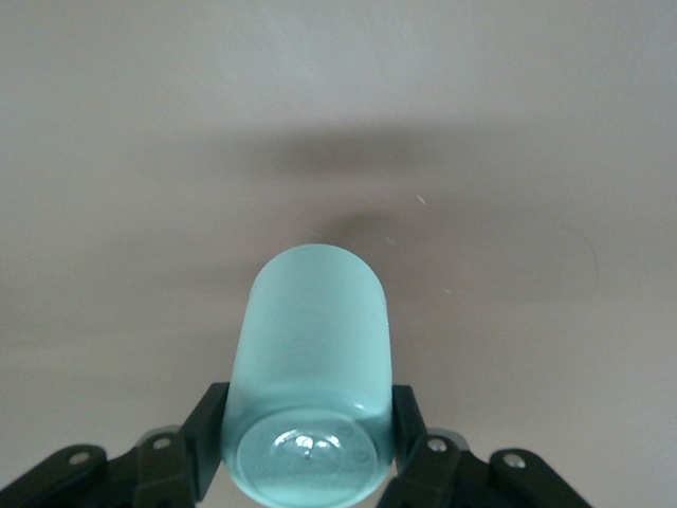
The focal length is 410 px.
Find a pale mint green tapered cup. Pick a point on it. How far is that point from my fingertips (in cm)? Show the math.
Where the fingertips would meet: at (314, 404), depth ≈ 16.4 cm
Pale mint green tapered cup: at (307, 436), depth ≈ 12.2 cm
Forward = object depth - fingertip depth = 12.2 - 16.4 = -4.2 cm
Right of the fingertips ≈ 0.1 cm
Down from the fingertips ≈ -0.6 cm
Distance = sqrt(forward^2 + right^2 + down^2) = sqrt((-4.2)^2 + 0.1^2 + (-0.6)^2) = 4.2 cm
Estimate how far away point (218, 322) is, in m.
0.340
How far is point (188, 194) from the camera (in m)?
0.301
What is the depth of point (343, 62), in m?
0.270
